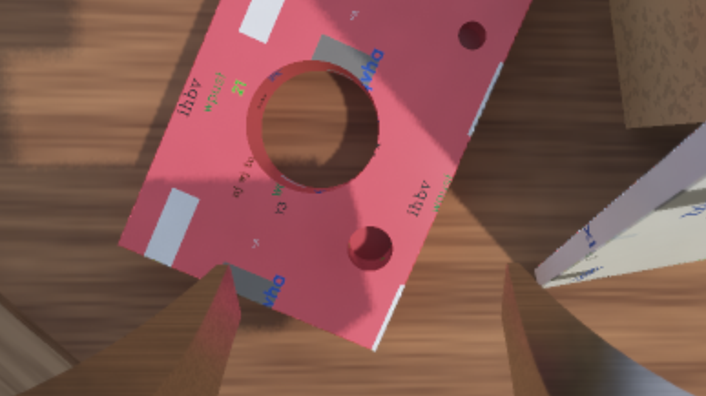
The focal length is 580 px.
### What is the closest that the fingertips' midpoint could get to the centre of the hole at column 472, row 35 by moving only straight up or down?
0.08m

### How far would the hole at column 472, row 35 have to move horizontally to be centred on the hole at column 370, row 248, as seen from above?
0.09m

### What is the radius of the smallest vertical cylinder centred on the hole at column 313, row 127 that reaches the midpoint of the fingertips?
0.05m

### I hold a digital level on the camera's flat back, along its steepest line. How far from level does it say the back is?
5 degrees

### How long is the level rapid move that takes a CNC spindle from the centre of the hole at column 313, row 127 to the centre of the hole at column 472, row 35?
0.07m

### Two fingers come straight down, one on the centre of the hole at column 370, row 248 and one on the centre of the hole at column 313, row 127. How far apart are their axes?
0.05m

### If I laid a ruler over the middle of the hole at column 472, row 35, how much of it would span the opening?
0.01m

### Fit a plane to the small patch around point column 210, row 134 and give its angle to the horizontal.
0 degrees

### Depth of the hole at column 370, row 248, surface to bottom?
0.02m

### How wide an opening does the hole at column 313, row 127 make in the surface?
0.05m

